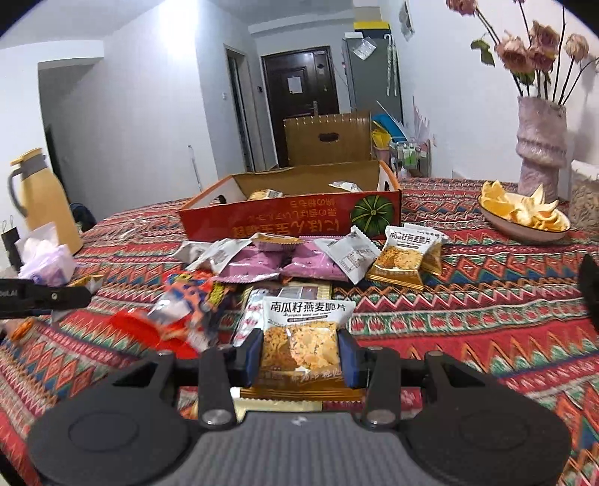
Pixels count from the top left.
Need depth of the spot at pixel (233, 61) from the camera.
approximately 2.90 meters

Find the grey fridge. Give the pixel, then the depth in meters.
(369, 75), 2.26 meters

